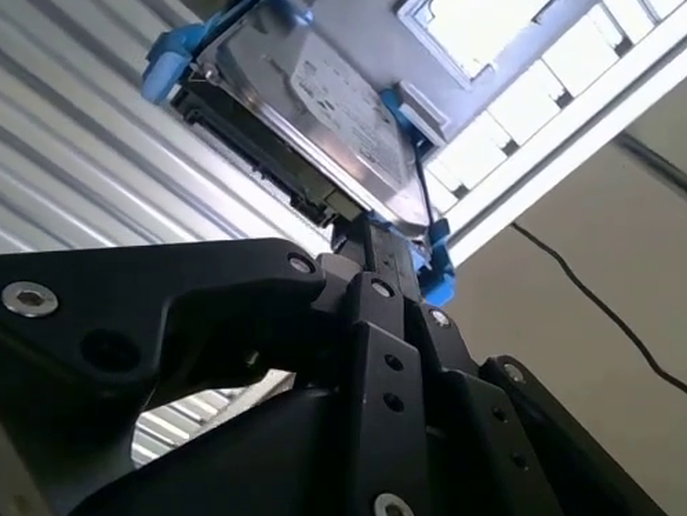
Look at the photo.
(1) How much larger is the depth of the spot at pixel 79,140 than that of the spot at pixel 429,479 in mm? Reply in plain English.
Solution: by 256mm
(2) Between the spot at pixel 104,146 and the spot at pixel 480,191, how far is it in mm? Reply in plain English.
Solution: They're about 232mm apart.
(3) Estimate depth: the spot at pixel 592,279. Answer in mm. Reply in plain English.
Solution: Maybe 1327mm.
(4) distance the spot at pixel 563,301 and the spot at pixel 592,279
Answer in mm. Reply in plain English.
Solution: About 92mm, straight-line.
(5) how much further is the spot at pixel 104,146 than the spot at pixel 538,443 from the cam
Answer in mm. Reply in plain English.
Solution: It's 231mm farther away.
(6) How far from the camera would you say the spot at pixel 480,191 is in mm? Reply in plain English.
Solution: Approximately 345mm.
